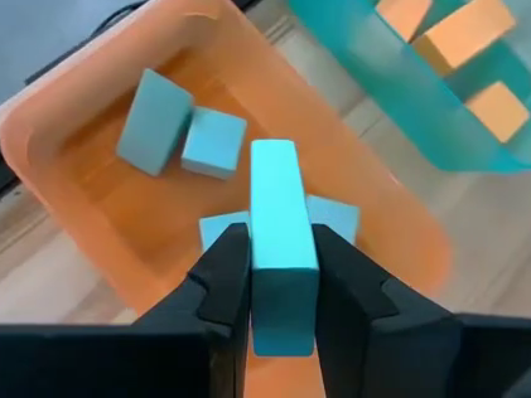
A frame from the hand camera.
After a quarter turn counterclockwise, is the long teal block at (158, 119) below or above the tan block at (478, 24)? below
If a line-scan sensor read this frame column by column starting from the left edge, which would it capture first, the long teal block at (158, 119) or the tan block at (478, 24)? the long teal block
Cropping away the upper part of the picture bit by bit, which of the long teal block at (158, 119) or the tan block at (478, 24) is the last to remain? the long teal block
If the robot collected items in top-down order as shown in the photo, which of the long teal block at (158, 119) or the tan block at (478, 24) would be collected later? the long teal block
